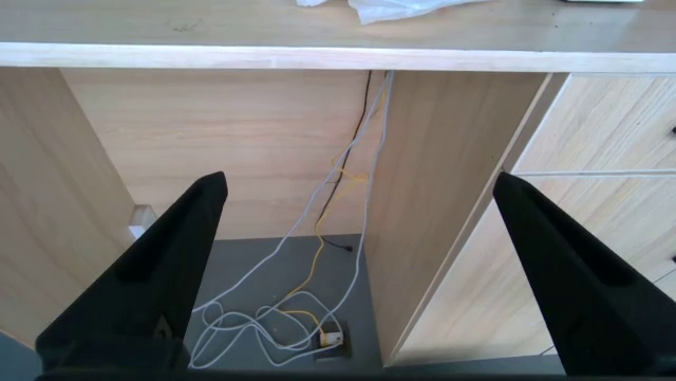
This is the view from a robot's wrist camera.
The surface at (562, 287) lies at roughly 3.7 in from the camera.
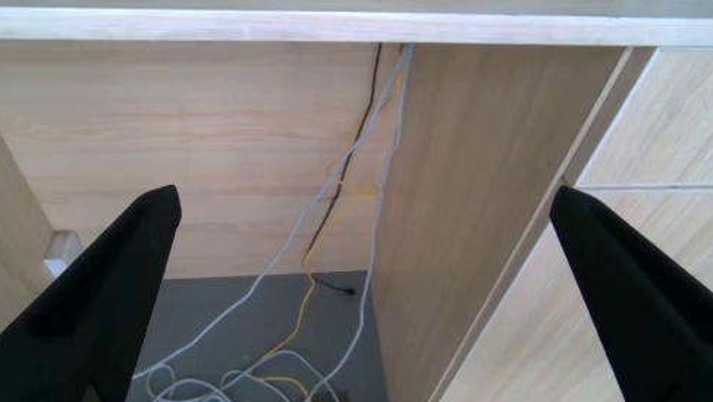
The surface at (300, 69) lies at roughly 32.8 in from the camera.
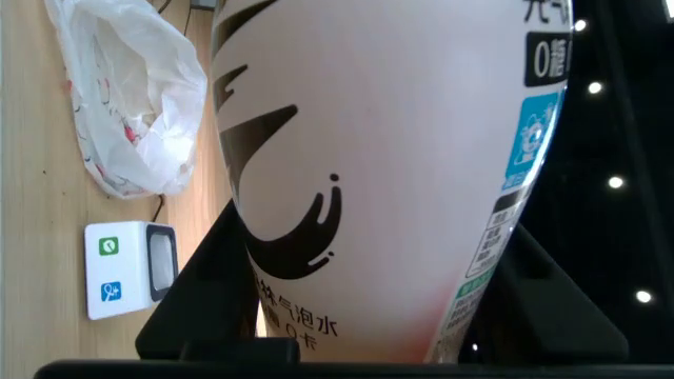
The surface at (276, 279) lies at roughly 2.9 in from the camera.
